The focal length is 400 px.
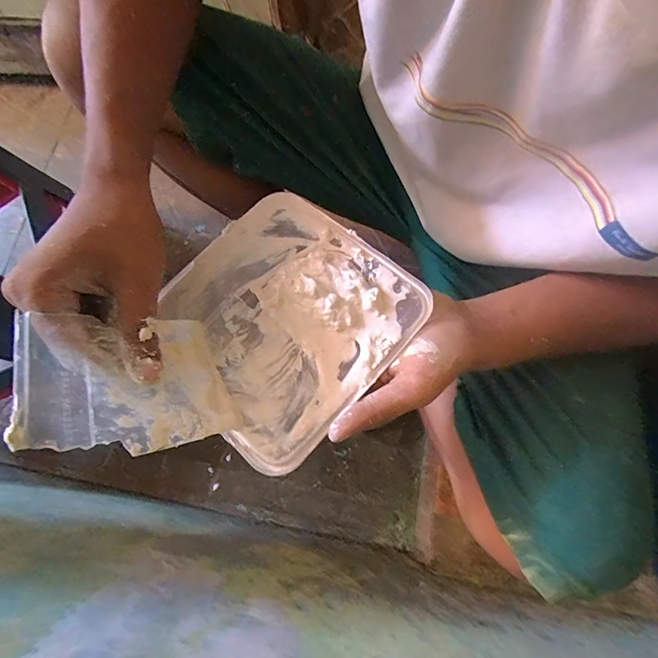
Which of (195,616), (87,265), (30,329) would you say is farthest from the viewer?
(195,616)

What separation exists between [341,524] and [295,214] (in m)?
0.51

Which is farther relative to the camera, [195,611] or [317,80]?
[317,80]

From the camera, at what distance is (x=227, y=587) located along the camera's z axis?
37.6 centimetres

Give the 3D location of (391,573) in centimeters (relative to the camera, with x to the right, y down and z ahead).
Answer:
(7.9, 30.6, 50.1)

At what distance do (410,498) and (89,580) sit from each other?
46.4 centimetres

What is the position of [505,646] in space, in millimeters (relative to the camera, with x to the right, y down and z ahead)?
(159, 286, 362)

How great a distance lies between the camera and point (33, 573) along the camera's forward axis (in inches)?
13.16

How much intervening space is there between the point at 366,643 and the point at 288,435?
0.20 m

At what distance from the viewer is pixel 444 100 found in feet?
0.85

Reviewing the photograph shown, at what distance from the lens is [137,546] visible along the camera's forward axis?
0.43m

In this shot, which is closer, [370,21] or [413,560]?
[370,21]

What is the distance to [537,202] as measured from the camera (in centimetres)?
30.2

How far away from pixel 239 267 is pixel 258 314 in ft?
0.14

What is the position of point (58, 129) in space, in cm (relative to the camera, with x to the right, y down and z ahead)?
(-58.6, -43.2, 84.4)

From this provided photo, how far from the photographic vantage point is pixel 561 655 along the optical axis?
14.36 inches

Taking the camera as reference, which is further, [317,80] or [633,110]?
[317,80]

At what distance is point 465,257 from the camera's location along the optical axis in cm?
38.4

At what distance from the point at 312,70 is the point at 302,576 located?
1.738ft

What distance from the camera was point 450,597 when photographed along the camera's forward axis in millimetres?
457

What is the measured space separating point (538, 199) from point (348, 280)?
16.1 cm

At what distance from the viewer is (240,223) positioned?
0.31 meters

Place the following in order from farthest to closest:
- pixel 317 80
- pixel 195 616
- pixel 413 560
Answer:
pixel 413 560
pixel 317 80
pixel 195 616
